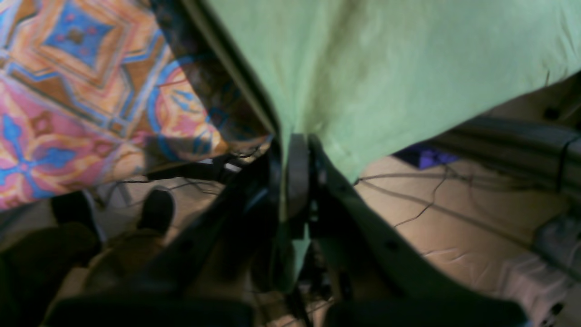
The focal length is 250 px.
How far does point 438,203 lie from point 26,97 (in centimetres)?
143.0

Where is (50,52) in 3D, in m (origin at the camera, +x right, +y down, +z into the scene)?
(-0.142, -0.066, 0.141)

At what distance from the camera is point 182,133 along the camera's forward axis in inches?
6.72

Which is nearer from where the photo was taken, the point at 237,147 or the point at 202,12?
the point at 202,12

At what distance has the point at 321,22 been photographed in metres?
0.15

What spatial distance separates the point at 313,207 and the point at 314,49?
104 millimetres

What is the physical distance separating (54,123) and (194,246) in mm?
159

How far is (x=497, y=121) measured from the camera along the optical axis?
349 mm

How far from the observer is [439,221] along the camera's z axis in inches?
50.47

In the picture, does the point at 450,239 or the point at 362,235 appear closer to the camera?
the point at 362,235

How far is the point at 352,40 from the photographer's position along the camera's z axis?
158 millimetres

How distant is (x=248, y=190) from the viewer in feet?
0.29

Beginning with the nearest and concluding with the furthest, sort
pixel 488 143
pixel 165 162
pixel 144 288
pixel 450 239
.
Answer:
pixel 144 288, pixel 165 162, pixel 488 143, pixel 450 239

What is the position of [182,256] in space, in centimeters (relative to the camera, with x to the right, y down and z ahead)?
(-2.8, 2.3, 6.1)

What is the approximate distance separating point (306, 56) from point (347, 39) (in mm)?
30

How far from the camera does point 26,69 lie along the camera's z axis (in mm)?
141

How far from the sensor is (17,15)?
0.13m

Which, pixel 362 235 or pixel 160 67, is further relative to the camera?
pixel 160 67

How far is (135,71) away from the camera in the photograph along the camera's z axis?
6.08 inches

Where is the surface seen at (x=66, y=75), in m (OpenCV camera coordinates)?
(-0.137, -0.054, 0.146)

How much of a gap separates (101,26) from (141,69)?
0.03 m

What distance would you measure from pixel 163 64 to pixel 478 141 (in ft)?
1.34

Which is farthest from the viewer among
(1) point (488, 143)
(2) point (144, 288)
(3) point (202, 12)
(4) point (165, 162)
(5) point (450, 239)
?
(5) point (450, 239)
